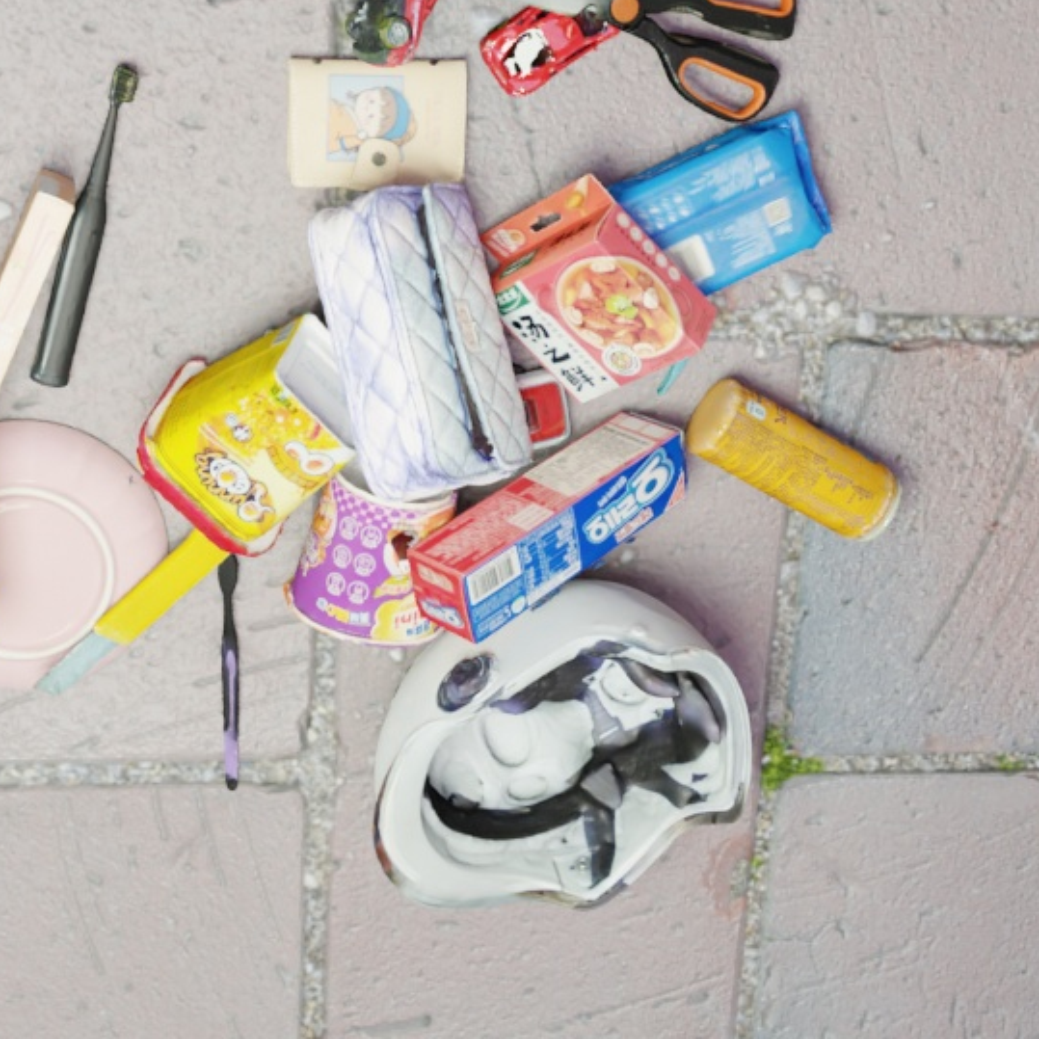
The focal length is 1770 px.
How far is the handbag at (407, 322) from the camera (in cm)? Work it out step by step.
Opposite edges: (385, 186), (452, 492)
Physical size across the line of sight ≈ 19.5 cm
Apparent size = √((452 - 385)² + (492 - 186)²) = 313 px
Distance from the camera = focal length × physical size / apparent size = 1770 × 19.5 / 313 = 110.3 cm
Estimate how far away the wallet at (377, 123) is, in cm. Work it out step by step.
Opposite edges: (287, 124), (467, 124)
Physical size across the line of sight ≈ 11.6 cm
Apparent size = 467 - 287 = 180 px
Distance from the camera = focal length × physical size / apparent size = 1770 × 11.6 / 180 = 114.1 cm
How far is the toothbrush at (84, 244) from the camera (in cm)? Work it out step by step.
Opposite edges: (124, 63), (47, 387)
Physical size across the line of sight ≈ 21.3 cm
Apparent size = √((124 - 47)² + (387 - 63)²) = 333 px
Distance from the camera = focal length × physical size / apparent size = 1770 × 21.3 / 333 = 113.2 cm
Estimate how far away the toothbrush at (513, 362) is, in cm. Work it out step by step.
Opposite edges: (324, 346), (548, 374)
Physical size across the line of sight ≈ 15.2 cm
Apparent size = √((548 - 324)² + (374 - 346)²) = 226 px
Distance from the camera = focal length × physical size / apparent size = 1770 × 15.2 / 226 = 119.0 cm
